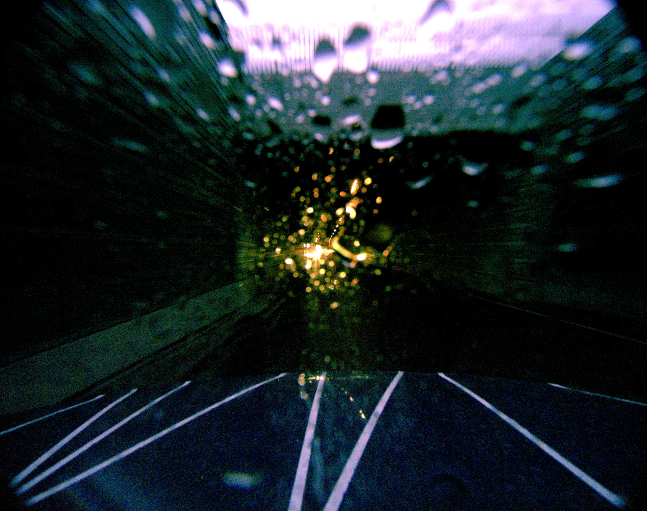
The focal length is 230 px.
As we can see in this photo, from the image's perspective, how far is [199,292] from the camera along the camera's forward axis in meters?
4.49

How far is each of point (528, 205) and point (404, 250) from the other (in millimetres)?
10361

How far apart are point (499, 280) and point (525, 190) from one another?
286cm

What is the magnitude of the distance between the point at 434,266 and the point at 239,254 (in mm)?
9978

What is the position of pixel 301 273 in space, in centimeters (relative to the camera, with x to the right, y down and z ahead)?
(-194, 129, 1904)

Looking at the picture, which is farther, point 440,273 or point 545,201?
point 440,273

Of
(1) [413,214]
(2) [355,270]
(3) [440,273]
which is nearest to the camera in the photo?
(3) [440,273]

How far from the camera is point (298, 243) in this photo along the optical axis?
74.8 ft

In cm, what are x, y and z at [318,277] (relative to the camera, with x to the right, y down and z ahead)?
(-42, 134, 1596)

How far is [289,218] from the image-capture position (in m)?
17.1

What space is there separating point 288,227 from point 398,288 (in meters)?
9.29

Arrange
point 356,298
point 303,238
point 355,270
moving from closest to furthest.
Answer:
point 356,298, point 355,270, point 303,238

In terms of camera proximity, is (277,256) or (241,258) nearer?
(241,258)

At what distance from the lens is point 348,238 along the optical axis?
187ft

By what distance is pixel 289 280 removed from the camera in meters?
14.2

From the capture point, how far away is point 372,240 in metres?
28.5

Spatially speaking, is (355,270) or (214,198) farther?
(355,270)

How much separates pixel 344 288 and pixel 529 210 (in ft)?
23.2

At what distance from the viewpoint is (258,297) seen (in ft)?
29.3

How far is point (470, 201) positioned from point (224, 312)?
31.0 feet

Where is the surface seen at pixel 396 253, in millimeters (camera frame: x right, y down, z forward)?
(5866, -407, 18695)

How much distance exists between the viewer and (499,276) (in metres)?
7.32

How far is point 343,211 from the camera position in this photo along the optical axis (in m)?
18.7
